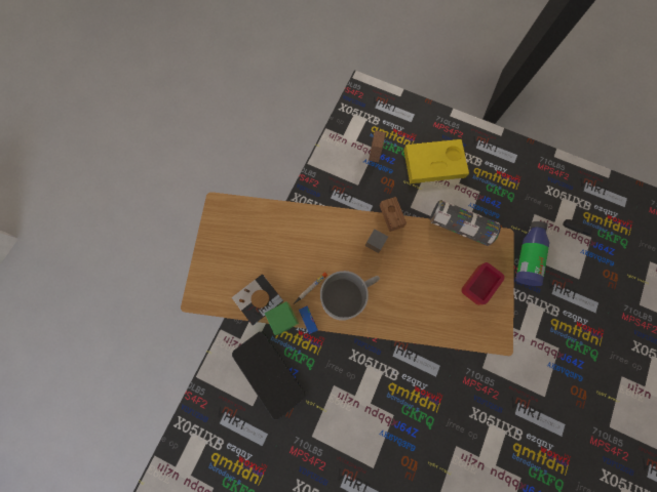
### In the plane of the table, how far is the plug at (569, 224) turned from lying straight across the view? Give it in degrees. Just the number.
26

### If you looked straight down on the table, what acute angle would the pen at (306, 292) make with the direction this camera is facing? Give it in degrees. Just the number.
47

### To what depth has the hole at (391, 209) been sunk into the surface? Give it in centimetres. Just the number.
0.8

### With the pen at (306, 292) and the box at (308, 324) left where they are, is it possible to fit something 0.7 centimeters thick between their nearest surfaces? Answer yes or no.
Yes

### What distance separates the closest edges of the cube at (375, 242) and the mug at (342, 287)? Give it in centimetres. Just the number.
6.0

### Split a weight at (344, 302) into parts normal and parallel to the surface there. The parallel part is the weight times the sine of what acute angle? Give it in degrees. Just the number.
0

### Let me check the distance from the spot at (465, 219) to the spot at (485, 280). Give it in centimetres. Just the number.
13.5

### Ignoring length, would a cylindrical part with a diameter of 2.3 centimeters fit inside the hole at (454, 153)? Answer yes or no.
Yes

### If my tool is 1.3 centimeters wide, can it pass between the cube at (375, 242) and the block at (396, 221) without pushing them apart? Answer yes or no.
Yes

